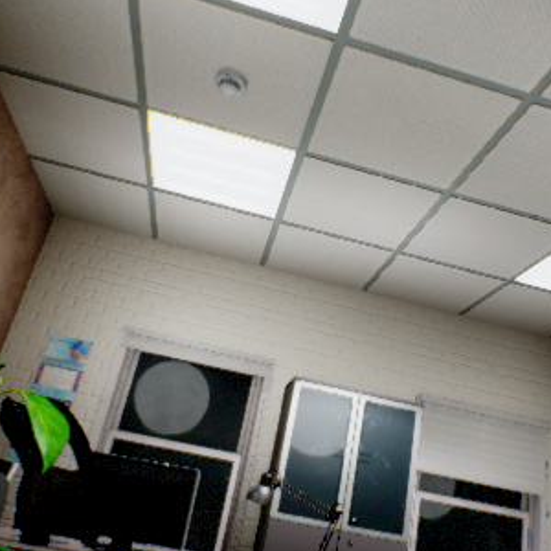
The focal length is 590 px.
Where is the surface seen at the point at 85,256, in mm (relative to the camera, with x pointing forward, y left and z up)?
(5382, 1657, 170)

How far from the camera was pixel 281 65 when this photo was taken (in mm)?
3063

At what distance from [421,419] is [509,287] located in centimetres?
143

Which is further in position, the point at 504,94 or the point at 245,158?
the point at 245,158

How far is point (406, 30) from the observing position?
8.75ft

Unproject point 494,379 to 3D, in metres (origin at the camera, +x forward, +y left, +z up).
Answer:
(5.53, -2.15, -1.01)

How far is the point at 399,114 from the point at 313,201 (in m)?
1.19

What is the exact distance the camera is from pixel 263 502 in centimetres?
293

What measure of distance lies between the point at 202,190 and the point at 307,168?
95cm

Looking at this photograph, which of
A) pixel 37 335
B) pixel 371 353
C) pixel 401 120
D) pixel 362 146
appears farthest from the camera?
pixel 371 353

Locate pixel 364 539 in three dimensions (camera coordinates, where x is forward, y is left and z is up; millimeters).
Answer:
(4339, -684, -1971)

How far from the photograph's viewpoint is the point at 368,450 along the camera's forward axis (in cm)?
458

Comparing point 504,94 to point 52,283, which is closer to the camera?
point 504,94

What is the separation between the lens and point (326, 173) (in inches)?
153

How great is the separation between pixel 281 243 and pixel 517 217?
6.41 feet

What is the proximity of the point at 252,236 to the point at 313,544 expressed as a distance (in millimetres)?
2462

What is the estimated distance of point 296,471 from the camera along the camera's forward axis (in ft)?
14.6

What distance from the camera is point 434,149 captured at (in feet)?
11.2

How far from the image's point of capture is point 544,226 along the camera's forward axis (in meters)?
3.91

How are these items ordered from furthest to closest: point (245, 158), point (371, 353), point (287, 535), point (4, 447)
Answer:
1. point (371, 353)
2. point (4, 447)
3. point (287, 535)
4. point (245, 158)

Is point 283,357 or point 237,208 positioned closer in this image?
point 237,208

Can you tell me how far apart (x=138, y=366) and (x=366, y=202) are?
99.8 inches

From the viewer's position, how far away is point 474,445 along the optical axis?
17.1 feet
